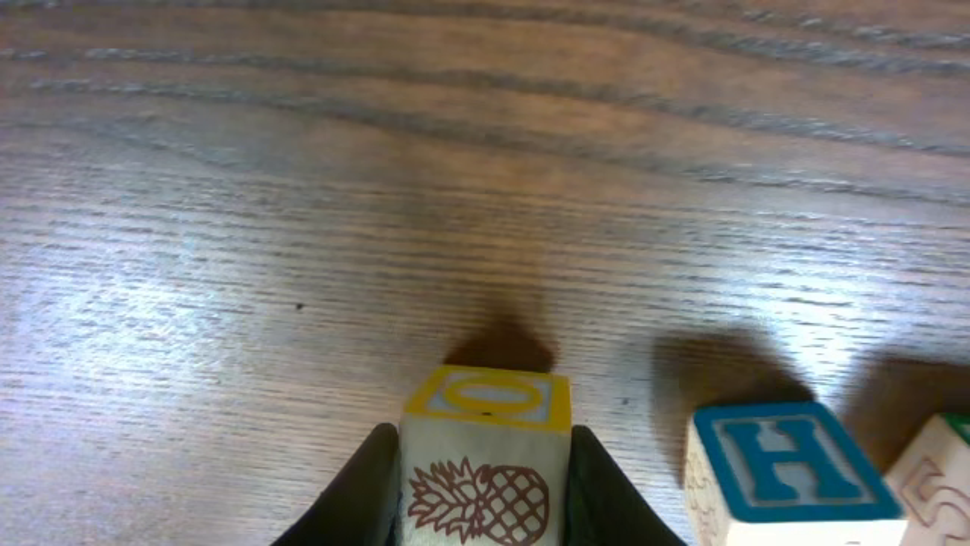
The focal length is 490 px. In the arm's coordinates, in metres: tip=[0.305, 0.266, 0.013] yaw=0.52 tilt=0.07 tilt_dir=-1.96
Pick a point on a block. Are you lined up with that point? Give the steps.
Block: at (487, 422)
Going straight down, the gripper lands at: (479, 451)
Error right in the image ≈ 0.002 m
Error up in the image ≈ 0.014 m
Image right, in the arm's axes = (cos(yaw), sin(yaw)) = (cos(0.52), sin(0.52)) = (0.868, 0.497)
Image up, in the arm's axes = (-sin(yaw), cos(yaw)) = (-0.497, 0.868)
Move = error right × image right + error up × image up = 0.002 × (0.868, 0.497) + 0.014 × (-0.497, 0.868) = (-0.005, 0.013) m
New position = tip + move = (0.305, 0.266) + (-0.005, 0.013) = (0.300, 0.279) m
Distance to move = √((-0.005)² + 0.013²) = 0.014 m
Lined up (within 0.02 m)? 0.014 < 0.02, so yes
